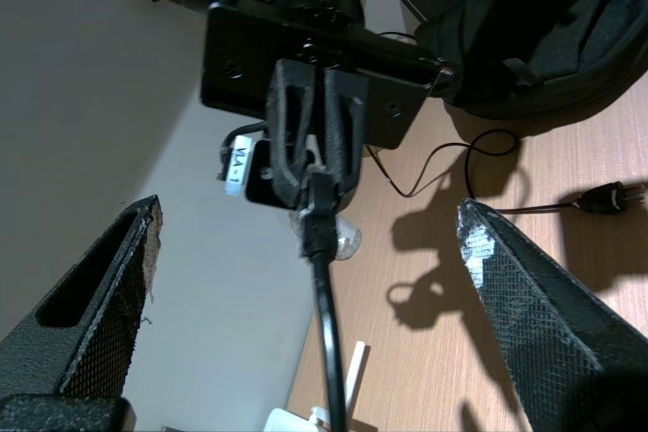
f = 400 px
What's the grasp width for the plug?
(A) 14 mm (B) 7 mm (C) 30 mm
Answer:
(C) 30 mm
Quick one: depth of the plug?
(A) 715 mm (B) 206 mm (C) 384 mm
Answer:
(C) 384 mm
